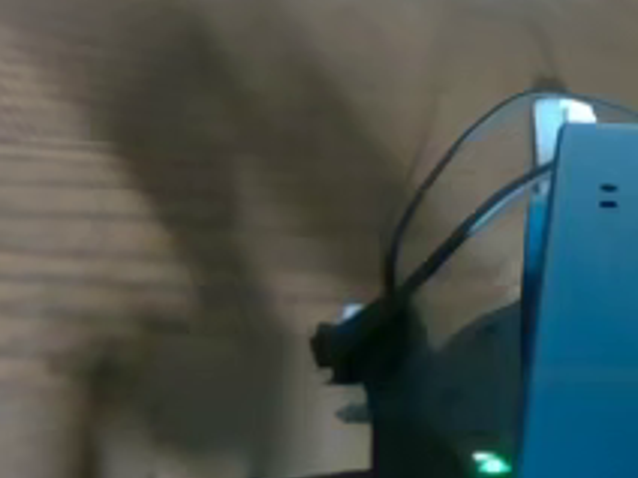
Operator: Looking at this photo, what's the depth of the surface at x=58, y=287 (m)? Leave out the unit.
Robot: 0.406
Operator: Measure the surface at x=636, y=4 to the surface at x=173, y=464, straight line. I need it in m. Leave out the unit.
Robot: 0.658
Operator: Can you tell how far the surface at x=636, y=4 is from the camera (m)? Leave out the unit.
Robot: 0.893
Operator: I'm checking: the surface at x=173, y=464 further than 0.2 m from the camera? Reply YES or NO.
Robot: YES
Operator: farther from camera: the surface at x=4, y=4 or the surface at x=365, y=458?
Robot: surface at x=365, y=458
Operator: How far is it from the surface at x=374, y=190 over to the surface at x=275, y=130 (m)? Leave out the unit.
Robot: 0.084
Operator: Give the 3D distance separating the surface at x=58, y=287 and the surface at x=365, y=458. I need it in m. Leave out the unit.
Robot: 0.207
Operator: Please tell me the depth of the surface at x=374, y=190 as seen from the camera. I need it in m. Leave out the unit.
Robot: 0.561
